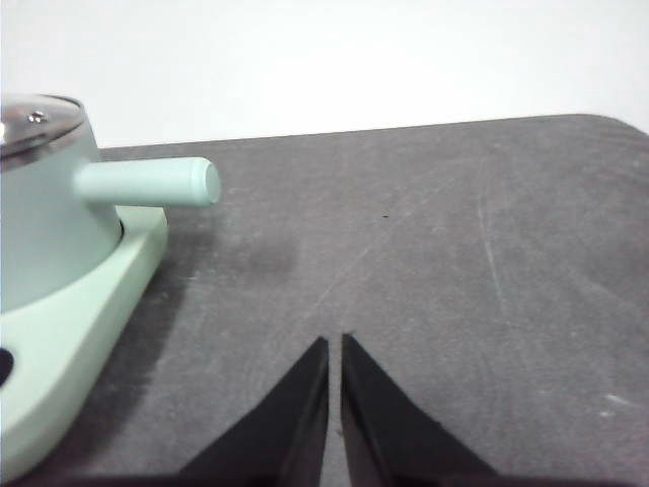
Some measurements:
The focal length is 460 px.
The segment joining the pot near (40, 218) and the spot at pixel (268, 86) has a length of 471 mm.
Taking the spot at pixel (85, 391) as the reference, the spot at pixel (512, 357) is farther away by 42 mm.
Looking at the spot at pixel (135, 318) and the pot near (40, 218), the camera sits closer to the pot near (40, 218).
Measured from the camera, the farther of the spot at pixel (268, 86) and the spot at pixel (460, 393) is the spot at pixel (268, 86).
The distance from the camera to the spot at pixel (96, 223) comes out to 304 mm.
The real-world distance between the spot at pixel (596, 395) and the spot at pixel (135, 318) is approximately 314 mm.
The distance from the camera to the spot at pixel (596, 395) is 266 mm.
